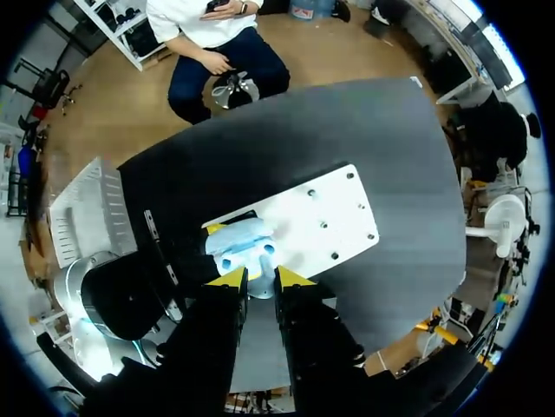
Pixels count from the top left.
1. What's nearer the camera in this picture, the spot at 159,122 or the white board near 326,217?
white board near 326,217
2. Is the light-blue earbud case near 242,244 set back farther from the camera than the spot at 191,206? Return a boolean.
false
3. Please tell me the depth of the spot at 250,96 as seen from the camera. (Unit: metres) Just the number.
1.076
4. What's the z-distance of the spot at 240,59 from the camera? (Unit: metres) Just the number.
0.618
5. Could you estimate how far the spot at 147,95 is from the camera? (Unit: metres) Just the number.
1.099
6. how far is the white board near 326,217 from the light-blue earbud case near 242,244 in real life
(Unit: metres) Just the number.
0.217
7. Estimate depth: the spot at 358,280. (Unit: metres) Just the number.
0.309
